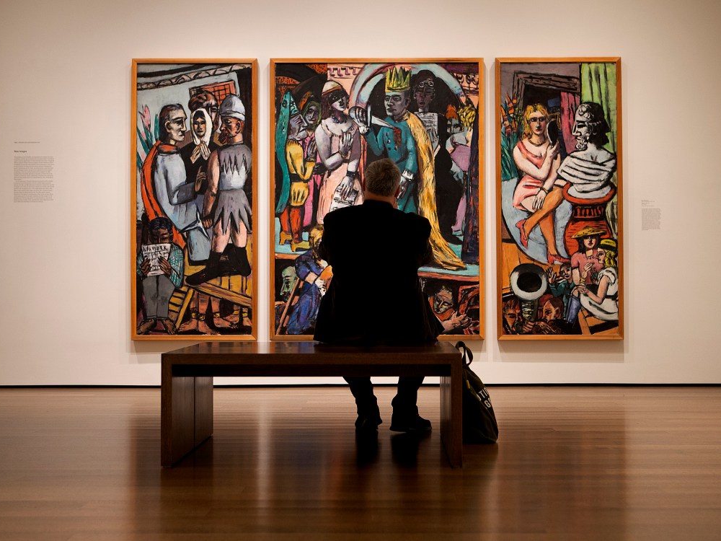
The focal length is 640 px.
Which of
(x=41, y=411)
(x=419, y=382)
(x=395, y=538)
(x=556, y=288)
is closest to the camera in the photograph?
(x=395, y=538)

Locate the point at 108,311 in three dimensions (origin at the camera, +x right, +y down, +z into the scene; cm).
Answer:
(-249, 40, 636)

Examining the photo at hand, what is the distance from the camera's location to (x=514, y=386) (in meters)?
6.18

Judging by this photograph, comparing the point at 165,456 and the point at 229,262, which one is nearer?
the point at 165,456

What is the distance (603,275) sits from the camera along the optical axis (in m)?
6.17

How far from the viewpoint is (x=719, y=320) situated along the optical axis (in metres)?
6.18

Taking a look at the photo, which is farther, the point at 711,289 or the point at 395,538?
the point at 711,289

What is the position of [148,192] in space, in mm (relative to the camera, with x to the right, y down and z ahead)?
(-2083, -761, 6310)

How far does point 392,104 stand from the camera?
625 cm

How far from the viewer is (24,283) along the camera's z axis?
640 centimetres

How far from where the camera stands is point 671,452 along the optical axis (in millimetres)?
3419

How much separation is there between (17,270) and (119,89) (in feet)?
6.76

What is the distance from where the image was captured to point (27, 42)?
21.1 ft

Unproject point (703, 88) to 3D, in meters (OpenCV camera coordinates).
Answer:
(3.41, -1.81, 6.26)

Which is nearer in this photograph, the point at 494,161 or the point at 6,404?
the point at 6,404

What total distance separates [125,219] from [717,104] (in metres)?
5.99

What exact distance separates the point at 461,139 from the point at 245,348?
365 centimetres

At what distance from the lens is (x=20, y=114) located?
6439 millimetres

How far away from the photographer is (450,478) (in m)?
2.93

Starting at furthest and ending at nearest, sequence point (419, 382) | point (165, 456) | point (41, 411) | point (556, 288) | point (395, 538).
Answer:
point (556, 288)
point (41, 411)
point (419, 382)
point (165, 456)
point (395, 538)

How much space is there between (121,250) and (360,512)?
471 cm

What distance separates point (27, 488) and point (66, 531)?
70cm

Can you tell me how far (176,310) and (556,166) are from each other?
399cm
